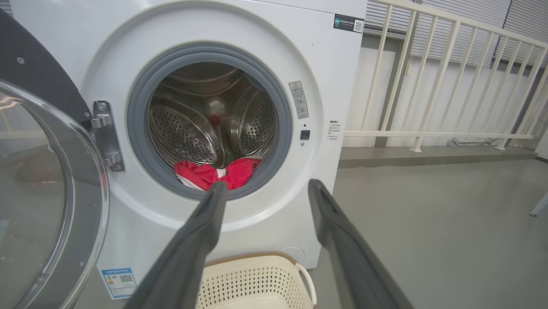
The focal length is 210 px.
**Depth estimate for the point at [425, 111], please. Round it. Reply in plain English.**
Close to 163 cm.

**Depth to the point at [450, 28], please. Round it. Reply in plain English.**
Roughly 139 cm from the viewpoint.

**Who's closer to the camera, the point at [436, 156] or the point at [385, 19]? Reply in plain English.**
The point at [385, 19].

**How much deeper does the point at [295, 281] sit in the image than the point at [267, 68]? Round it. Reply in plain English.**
Depth difference is 12 cm.

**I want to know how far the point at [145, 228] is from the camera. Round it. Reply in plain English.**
Approximately 46 cm.

